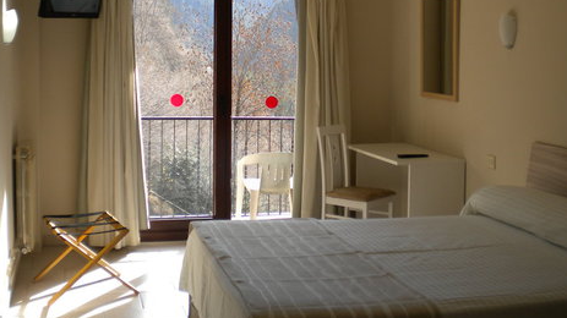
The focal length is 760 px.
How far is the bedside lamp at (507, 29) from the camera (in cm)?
439.3
